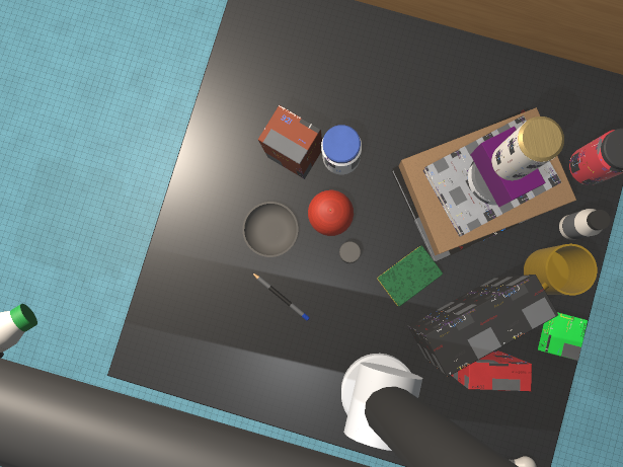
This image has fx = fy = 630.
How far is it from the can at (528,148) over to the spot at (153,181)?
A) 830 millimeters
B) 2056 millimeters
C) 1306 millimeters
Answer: C) 1306 millimeters
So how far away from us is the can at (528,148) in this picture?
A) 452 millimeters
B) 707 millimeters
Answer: B) 707 millimeters
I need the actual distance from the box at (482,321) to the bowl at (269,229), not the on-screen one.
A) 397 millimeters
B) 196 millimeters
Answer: A) 397 millimeters
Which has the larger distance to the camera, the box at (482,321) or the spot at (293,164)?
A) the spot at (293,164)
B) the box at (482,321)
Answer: A) the spot at (293,164)
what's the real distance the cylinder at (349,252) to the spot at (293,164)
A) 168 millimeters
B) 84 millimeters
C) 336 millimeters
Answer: A) 168 millimeters
